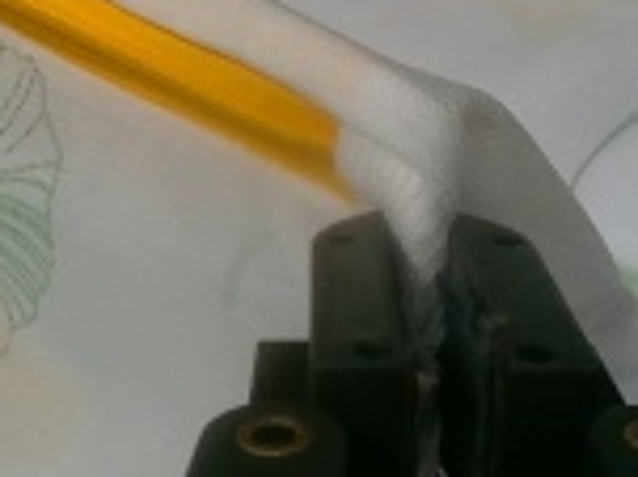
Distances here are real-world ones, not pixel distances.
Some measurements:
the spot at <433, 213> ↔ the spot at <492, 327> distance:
3 cm
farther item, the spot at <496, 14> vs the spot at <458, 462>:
The spot at <496, 14>
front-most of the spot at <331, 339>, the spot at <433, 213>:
The spot at <331, 339>
